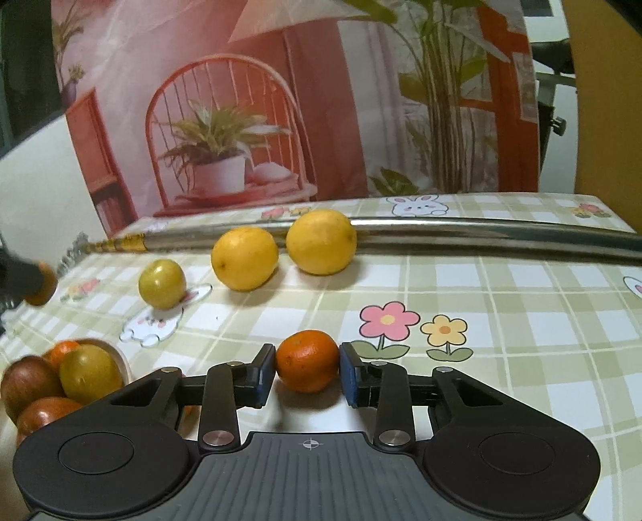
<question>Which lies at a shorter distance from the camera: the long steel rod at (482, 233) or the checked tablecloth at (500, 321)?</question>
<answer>checked tablecloth</answer>
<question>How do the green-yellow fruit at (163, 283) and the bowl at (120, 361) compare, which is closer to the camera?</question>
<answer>bowl</answer>
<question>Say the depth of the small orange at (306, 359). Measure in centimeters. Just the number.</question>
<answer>14.0</answer>
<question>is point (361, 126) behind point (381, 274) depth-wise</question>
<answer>yes</answer>
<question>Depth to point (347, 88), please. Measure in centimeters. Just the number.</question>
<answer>49.7</answer>
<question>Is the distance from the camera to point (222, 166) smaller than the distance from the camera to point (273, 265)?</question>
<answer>no</answer>
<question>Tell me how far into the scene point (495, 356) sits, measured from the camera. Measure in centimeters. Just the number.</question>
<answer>15.2</answer>
